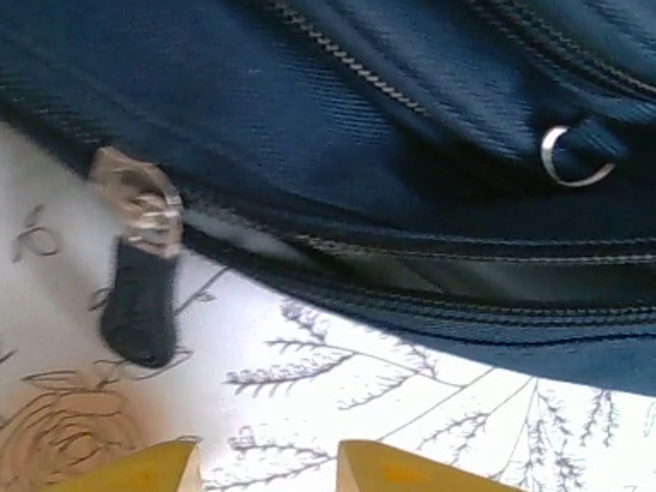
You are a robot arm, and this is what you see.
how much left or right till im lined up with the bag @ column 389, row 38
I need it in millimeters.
right 16 millimeters

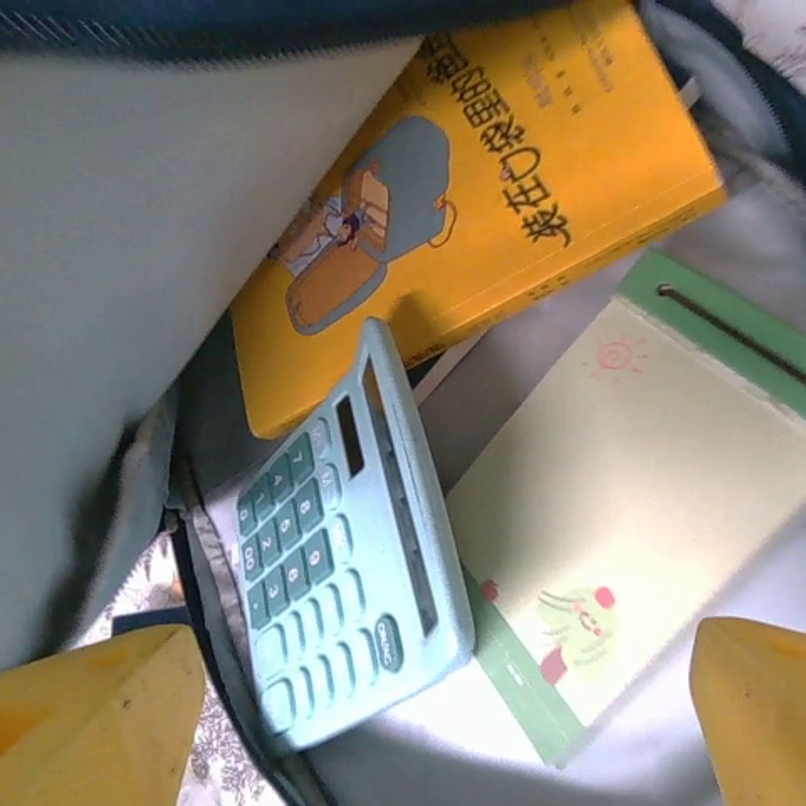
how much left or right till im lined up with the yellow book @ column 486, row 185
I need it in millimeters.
right 18 millimeters

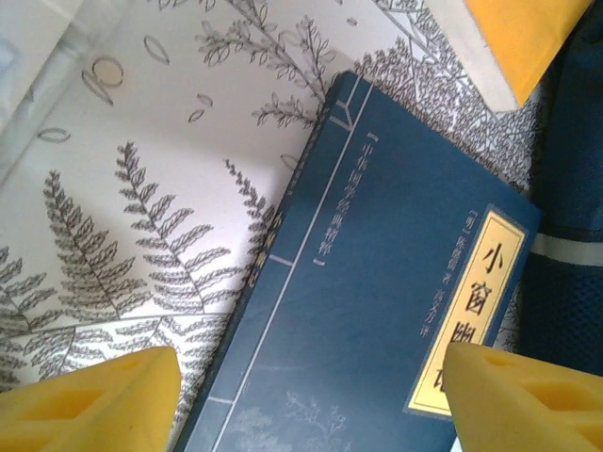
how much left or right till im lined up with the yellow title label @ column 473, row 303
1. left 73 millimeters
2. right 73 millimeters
2

